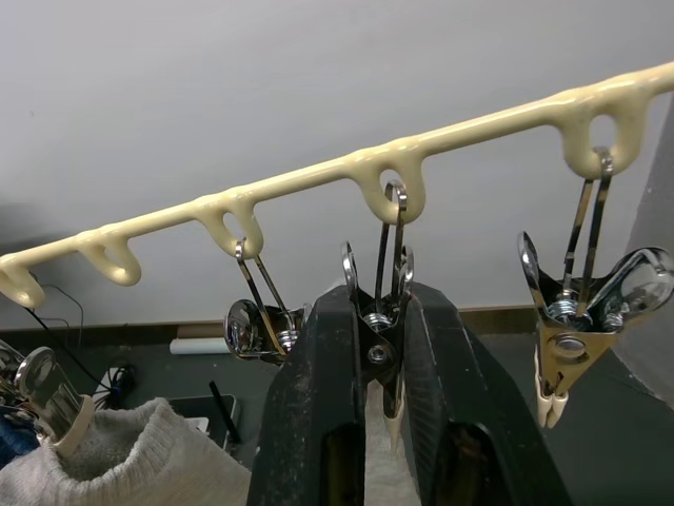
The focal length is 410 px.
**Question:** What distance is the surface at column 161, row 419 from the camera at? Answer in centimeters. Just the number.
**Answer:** 16.5

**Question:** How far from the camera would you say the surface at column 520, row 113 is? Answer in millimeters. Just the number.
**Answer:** 93

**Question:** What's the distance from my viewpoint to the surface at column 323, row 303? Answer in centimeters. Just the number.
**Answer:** 8.6

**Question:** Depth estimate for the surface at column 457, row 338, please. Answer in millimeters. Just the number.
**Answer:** 75

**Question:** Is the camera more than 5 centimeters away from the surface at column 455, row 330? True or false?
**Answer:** True.

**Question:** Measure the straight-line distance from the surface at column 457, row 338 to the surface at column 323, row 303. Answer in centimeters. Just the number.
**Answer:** 2.8

